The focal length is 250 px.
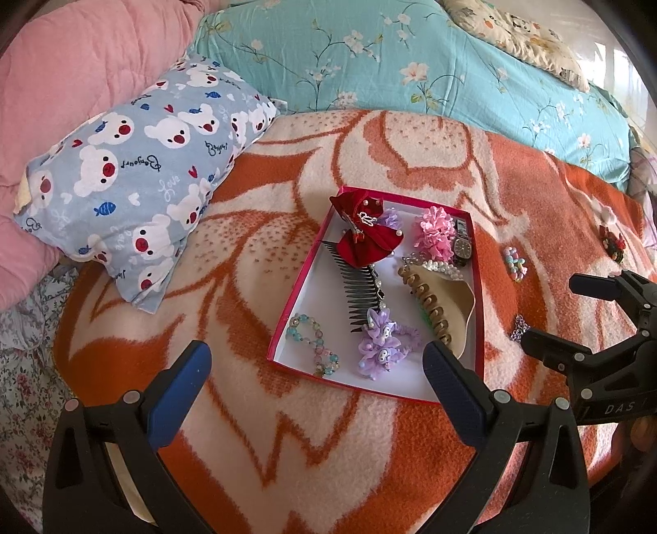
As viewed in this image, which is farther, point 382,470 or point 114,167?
point 114,167

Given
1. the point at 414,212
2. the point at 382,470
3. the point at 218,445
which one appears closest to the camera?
the point at 382,470

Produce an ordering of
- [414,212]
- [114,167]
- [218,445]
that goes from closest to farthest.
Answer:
[218,445], [114,167], [414,212]

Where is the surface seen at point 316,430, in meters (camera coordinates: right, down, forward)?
(0.001, 0.144, 0.193)

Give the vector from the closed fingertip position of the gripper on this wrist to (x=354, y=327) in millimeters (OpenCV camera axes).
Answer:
(41, 26, 129)

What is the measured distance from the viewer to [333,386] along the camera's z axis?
22.5 cm

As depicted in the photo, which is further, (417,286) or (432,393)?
(417,286)

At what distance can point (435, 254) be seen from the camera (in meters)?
0.298

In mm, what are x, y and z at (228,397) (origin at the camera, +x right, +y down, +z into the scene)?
(-88, 130, 223)

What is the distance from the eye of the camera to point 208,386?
9.13 inches

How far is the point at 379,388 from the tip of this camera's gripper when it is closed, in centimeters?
13.2

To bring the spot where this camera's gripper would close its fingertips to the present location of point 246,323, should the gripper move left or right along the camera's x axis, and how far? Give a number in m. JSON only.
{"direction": "left", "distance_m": 0.078}

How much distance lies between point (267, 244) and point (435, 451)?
324 mm

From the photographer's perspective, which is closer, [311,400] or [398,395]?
[398,395]

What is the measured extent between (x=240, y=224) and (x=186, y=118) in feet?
0.677

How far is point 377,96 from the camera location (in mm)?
466

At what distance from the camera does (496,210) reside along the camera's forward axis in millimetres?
380

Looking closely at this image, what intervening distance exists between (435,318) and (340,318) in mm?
101

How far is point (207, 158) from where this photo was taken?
356 mm

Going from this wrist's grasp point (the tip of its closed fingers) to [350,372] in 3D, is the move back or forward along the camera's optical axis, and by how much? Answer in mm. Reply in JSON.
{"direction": "forward", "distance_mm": 98}

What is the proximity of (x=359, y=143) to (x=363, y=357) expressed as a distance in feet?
1.394

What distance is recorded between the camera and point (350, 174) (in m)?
0.433

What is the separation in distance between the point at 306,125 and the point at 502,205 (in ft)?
1.475

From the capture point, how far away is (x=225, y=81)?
387 millimetres

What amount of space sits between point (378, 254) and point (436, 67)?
0.475 m

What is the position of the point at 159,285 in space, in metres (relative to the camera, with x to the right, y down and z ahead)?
(-0.225, 0.024, 0.313)

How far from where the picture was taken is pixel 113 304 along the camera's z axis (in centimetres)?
29.3
